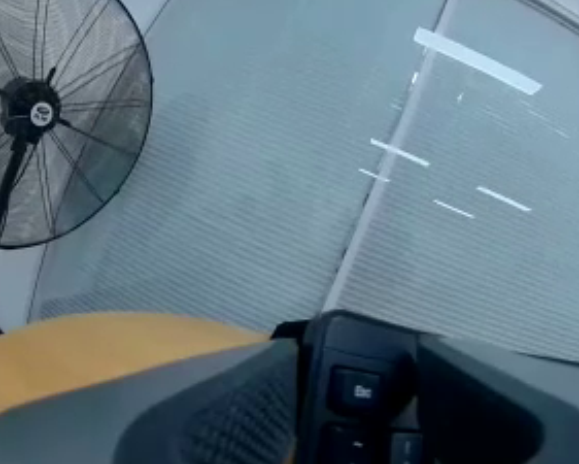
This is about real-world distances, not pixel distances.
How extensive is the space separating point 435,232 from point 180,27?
1.190 m

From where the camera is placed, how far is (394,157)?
0.935 metres

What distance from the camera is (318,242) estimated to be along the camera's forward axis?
962 mm

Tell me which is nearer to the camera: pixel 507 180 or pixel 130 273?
pixel 507 180

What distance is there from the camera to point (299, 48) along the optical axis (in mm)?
981

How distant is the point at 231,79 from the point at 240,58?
84 mm

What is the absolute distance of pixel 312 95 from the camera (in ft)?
3.193

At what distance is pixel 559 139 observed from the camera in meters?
0.855

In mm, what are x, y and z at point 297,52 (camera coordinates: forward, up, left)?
(982, 621, -10)

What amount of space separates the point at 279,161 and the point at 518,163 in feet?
2.736

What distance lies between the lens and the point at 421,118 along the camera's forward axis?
925mm

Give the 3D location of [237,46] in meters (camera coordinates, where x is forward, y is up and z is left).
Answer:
(1.008, 0.652, 0.206)

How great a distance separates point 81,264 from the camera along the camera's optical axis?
3.471 feet

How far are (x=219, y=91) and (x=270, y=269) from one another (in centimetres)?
61.9

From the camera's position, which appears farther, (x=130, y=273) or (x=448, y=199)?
(x=130, y=273)

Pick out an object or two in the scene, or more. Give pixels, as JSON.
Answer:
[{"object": "standing fan", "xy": [19, 110]}]

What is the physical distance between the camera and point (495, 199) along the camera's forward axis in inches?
35.06
